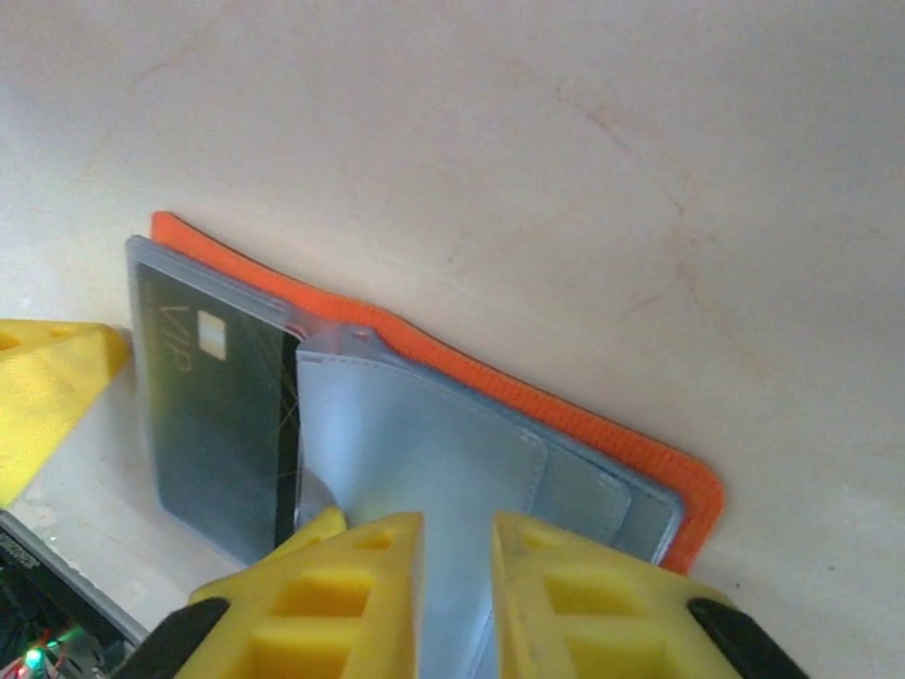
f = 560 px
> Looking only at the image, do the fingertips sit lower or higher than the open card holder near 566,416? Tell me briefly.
In the image, the fingertips appear lower than the open card holder near 566,416.
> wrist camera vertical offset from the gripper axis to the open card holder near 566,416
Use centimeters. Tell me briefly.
Roughly 1.6 cm up.
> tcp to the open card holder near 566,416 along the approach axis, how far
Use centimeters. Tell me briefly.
It's 1.3 cm.
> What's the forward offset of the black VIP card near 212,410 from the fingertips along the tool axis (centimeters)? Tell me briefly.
Approx. 5.1 cm.
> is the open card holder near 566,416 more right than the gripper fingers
Yes
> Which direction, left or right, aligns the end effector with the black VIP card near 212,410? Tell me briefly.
Left, that's it.
